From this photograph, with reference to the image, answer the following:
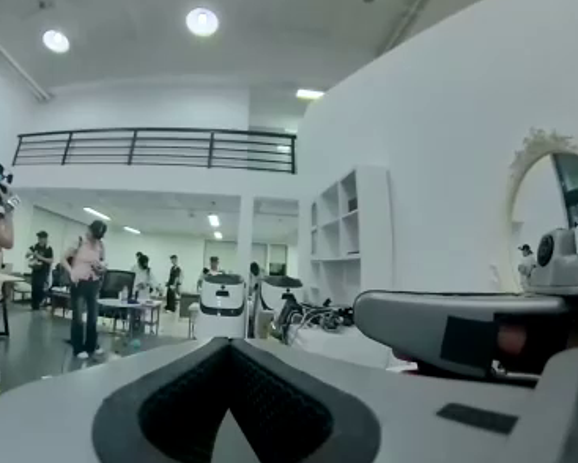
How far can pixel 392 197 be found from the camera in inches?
66.97

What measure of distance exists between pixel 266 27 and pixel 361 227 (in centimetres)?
404.9

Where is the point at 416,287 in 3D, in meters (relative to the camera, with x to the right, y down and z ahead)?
(0.772, 0.331, 1.406)

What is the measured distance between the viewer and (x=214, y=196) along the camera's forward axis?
150.48 inches

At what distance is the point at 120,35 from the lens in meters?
2.741

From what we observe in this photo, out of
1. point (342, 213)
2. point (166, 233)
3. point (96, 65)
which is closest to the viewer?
point (342, 213)

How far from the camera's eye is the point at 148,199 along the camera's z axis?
3.783m

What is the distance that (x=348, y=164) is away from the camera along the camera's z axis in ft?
7.799

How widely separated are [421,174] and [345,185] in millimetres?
624

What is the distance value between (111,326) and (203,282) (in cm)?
200.5

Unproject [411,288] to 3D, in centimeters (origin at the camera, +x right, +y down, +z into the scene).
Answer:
(75.8, 34.7, 143.8)

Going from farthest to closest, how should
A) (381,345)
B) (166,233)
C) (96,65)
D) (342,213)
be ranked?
(166,233), (96,65), (342,213), (381,345)

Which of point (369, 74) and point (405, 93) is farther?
point (369, 74)

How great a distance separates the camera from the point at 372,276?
1585 mm

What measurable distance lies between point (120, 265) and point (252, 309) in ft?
12.888

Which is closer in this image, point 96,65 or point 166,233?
point 96,65

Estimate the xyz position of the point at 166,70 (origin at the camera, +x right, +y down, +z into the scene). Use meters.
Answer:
(-2.321, -3.331, 3.765)

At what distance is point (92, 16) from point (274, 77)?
146.97 inches

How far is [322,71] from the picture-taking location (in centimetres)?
445.5

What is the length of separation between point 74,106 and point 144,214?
3.028 metres

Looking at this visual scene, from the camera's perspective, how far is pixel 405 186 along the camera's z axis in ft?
5.149

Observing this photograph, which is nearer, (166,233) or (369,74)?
(369,74)

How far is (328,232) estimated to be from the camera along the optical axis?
226.6 cm
